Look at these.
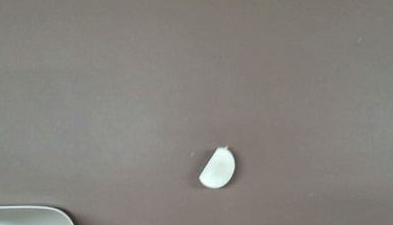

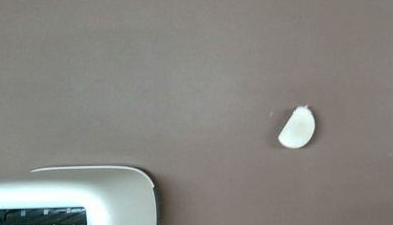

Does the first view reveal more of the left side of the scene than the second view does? no
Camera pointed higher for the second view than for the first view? no
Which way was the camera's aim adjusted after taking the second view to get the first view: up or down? up
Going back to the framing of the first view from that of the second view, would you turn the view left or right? right
